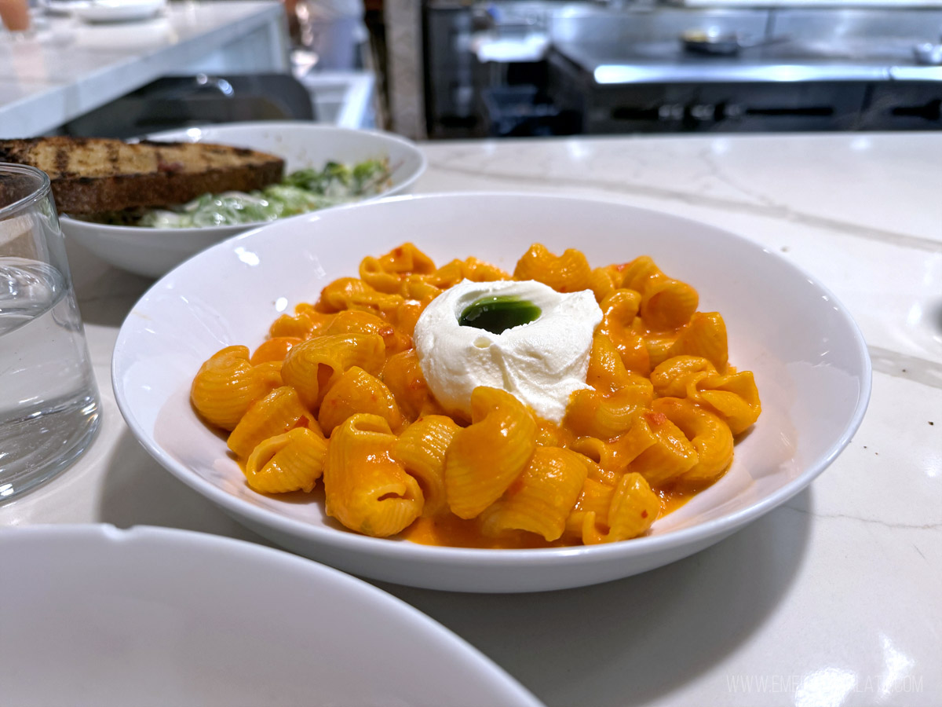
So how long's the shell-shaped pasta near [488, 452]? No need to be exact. About 4 cm.
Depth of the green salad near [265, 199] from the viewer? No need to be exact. About 48 cm.
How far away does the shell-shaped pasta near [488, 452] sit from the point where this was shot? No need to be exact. About 27 cm.
